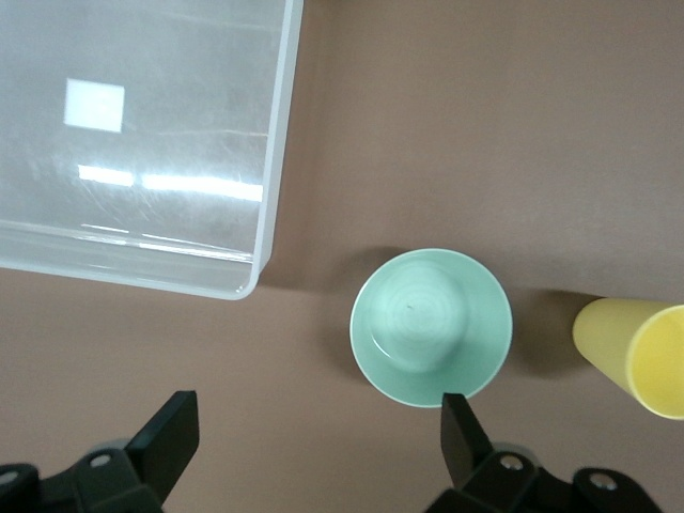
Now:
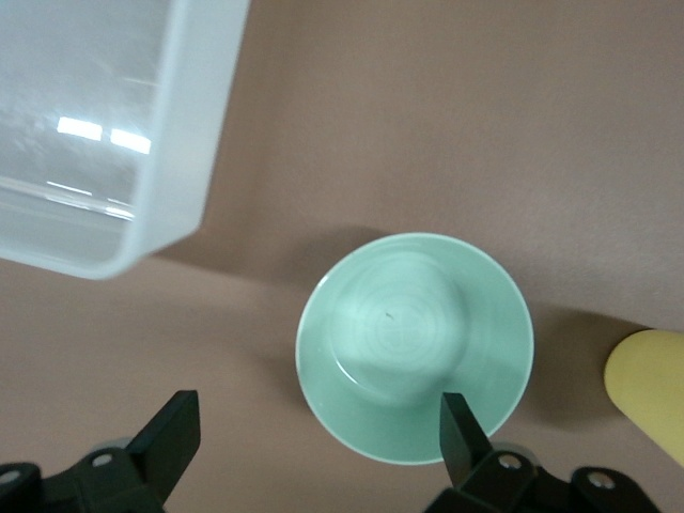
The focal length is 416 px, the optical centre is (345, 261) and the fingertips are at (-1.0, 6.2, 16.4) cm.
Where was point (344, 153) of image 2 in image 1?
[366, 196]
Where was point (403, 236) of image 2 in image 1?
[415, 251]
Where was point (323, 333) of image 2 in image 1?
[365, 325]
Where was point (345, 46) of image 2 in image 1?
[360, 122]
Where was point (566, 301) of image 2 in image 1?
[538, 284]
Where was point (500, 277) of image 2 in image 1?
[486, 276]
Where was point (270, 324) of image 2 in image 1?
[327, 322]
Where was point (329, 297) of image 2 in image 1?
[367, 299]
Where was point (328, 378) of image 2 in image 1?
[371, 355]
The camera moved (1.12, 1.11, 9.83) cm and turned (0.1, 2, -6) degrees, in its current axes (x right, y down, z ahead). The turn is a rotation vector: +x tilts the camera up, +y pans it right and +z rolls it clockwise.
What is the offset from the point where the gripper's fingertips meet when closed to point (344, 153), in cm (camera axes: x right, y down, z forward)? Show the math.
Same point in image 1: (366, 196)
Lens distortion: small
Without the rotation = (366, 196) rotated by (-0.1, -2, 6) degrees = (358, 199)
Parallax in y = 199 - 153 = 46 px
Pixels from centre = 199 - 261 = -62 px
Depth = (focal length * move down - pixels from centre * move ahead) / parallax = (416 * 1.11 - (-62) * 9.83) / 46 = (461.76 - (-609.46)) / 46 = 1071.22 / 46 = 23.3 cm
Right of the camera = (x - centre x) * depth / focal length = (344 - 345) * 23.3 / 416 = -0.1 cm
Down from the camera = (y - centre y) * depth / focal length = (153 - 261) * 23.3 / 416 = -6.0 cm
From the fingertips = (right, down, depth) - fingertips = (-0.1, -6.0, 23.3) - (-1.0, 6.2, 16.4) = (0.9, -12.2, 6.9) cm
Would the fingertips close on that exact spot? no
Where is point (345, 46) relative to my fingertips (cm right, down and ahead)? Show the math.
Same point in image 1: (360, 122)
Lens distortion: small
Without the rotation = (360, 122) rotated by (-0.1, -2, 6) degrees = (360, 125)
Parallax in y = 125 - 46 = 79 px
Pixels from centre = 125 - 261 = -136 px
Depth = (focal length * move down - pixels from centre * move ahead) / parallax = (416 * 1.11 - (-136) * 9.83) / 79 = (461.76 - (-1336.88)) / 79 = 1798.64 / 79 = 22.8 cm
Right of the camera = (x - centre x) * depth / focal length = (345 - 345) * 22.8 / 416 = 0.0 cm
Down from the camera = (y - centre y) * depth / focal length = (46 - 261) * 22.8 / 416 = -11.8 cm
From the fingertips = (right, down, depth) - fingertips = (0.0, -11.8, 22.8) - (-1.0, 6.2, 16.4) = (1.0, -18.0, 6.4) cm
Would the fingertips close on that exact spot? no
